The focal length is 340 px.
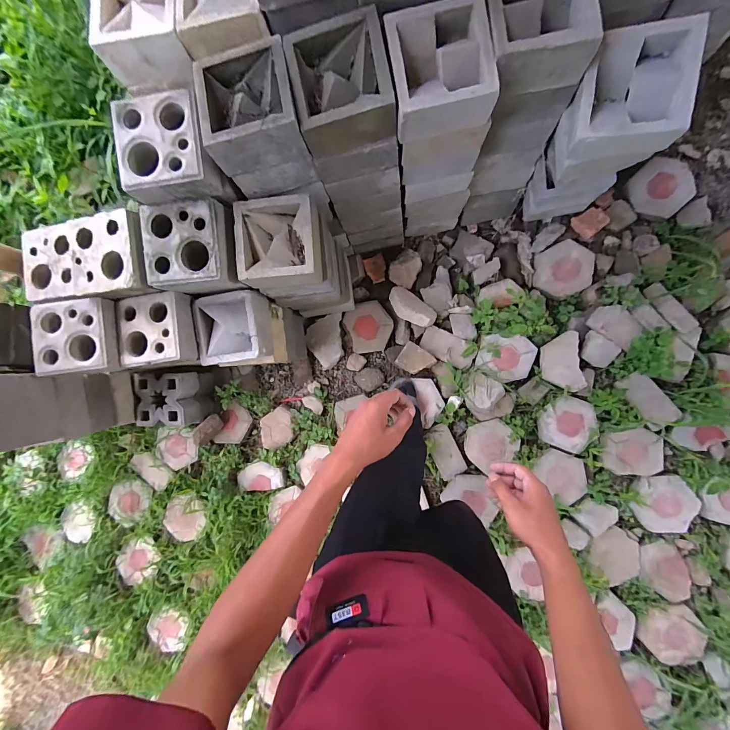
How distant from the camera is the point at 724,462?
1.180 metres

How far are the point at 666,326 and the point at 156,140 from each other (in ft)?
5.325

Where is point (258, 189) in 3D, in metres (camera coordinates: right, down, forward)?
(-0.276, -0.455, 0.869)

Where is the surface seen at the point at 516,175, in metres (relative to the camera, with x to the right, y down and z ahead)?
(0.469, -0.586, 1.038)

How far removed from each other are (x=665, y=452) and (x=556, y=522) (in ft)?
3.883

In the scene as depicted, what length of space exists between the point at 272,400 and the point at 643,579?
1578 mm

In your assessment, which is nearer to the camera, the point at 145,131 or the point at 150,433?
the point at 145,131

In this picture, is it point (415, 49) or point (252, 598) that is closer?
point (252, 598)

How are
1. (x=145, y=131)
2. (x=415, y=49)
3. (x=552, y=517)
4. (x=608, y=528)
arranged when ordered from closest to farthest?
(x=552, y=517)
(x=415, y=49)
(x=145, y=131)
(x=608, y=528)

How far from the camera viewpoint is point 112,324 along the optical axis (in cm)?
97.8

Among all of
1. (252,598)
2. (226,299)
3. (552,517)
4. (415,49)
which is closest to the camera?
(252,598)

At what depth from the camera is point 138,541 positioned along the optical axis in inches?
56.00

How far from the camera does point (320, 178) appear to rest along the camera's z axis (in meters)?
0.868

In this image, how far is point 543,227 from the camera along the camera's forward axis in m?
1.287

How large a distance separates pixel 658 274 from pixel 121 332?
5.830 feet

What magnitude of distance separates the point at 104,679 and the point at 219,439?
104.5cm

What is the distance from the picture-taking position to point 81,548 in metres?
1.402

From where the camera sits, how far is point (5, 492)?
1.372 metres

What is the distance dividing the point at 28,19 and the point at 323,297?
1.506 metres

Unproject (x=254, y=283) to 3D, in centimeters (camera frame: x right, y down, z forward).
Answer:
(-30.1, -22.1, 91.1)

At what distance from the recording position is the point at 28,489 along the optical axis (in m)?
1.419

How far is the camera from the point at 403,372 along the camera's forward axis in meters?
1.362

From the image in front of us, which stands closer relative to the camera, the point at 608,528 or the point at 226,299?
the point at 226,299
